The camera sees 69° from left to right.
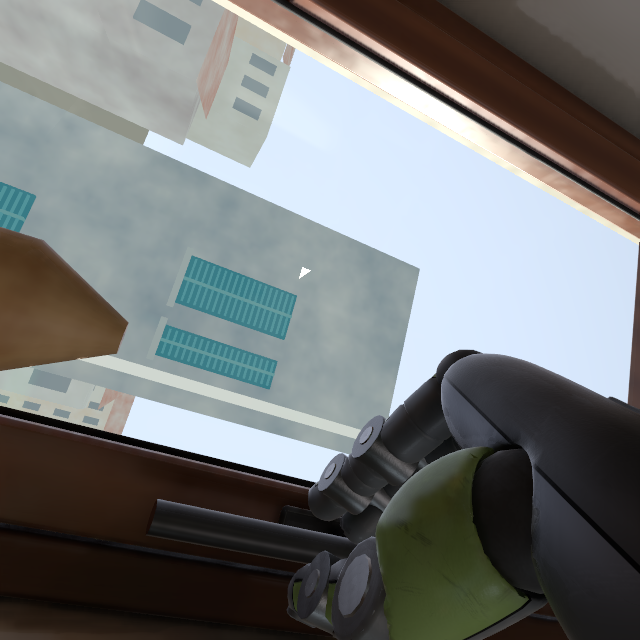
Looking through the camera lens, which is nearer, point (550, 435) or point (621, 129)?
point (550, 435)

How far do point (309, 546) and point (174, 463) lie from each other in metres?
0.087

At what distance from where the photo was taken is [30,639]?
19.5cm

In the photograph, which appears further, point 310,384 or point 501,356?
point 310,384

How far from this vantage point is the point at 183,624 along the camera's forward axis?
9.74 inches

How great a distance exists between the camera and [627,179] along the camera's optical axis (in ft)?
1.512

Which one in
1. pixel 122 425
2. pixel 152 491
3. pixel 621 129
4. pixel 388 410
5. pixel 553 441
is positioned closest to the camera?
pixel 553 441

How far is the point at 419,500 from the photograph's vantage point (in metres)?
0.089

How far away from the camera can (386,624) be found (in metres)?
0.094

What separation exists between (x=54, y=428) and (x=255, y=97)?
37.224 ft

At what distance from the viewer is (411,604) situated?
3.45 inches

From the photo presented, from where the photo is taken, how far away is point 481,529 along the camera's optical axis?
0.264 feet

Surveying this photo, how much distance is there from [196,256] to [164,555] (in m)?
5.187

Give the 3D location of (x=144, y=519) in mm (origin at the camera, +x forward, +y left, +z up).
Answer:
(247, 94, -107)

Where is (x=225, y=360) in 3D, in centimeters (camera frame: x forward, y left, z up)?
(506.5, 103.7, -44.4)

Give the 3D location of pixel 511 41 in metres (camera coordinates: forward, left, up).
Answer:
(0.425, -0.176, 0.256)

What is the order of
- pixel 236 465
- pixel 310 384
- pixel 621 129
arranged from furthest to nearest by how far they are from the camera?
pixel 310 384, pixel 621 129, pixel 236 465

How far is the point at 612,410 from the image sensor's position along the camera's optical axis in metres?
0.081

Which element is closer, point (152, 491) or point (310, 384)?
point (152, 491)

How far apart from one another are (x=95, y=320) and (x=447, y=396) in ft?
0.384

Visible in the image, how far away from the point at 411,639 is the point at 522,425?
4.7 cm

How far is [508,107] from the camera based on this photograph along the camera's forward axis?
41.0 centimetres
